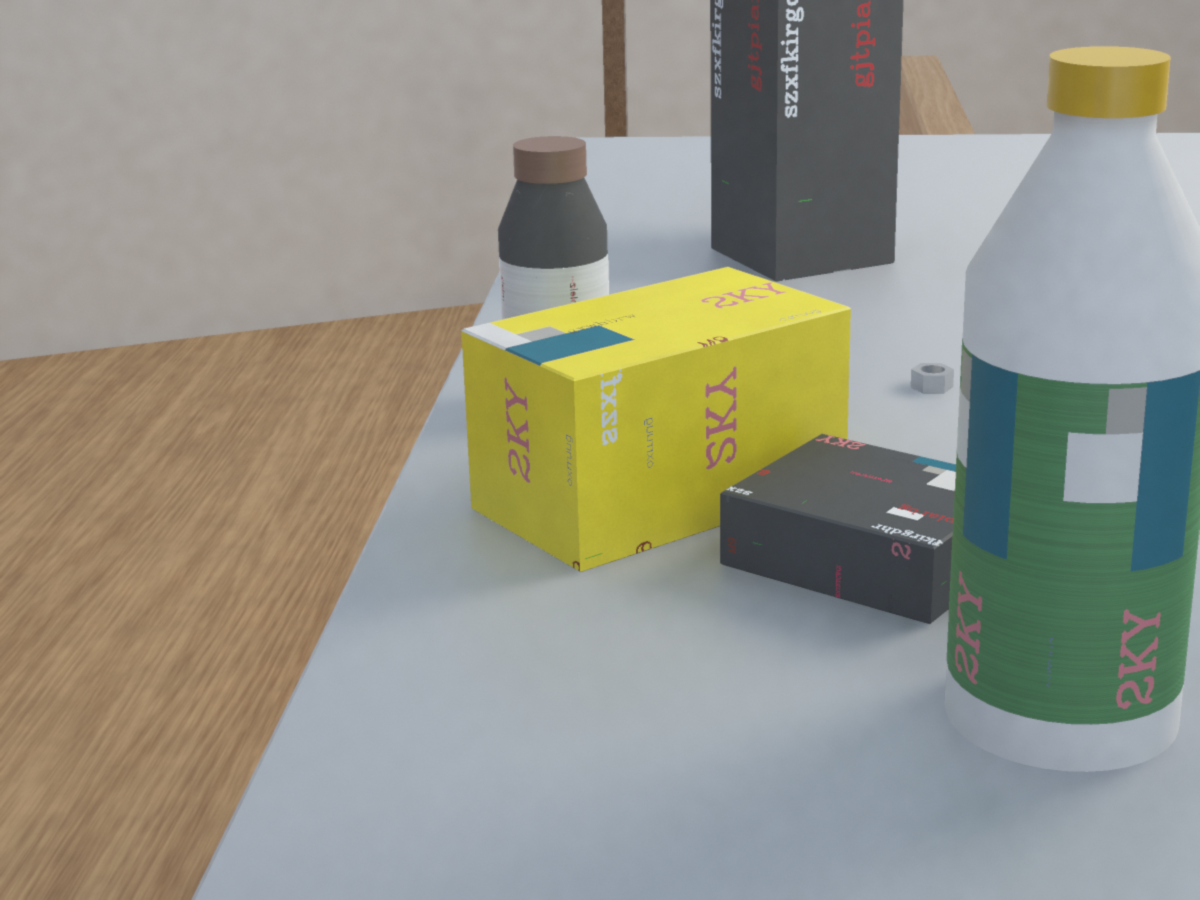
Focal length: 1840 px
Depth estimate for the bottle located at (1080, 438), please. Use cm. 47.7cm
Can you tell how far the nut located at (932, 378) is from the camera? Use cm. 79.6cm
How far into the scene is the spot at pixel (607, 463), counting from the camera? Use cm. 63.3cm
Can you tell if the spot at pixel (189, 365) is more than 220cm away from the camera? (Y/N) Y
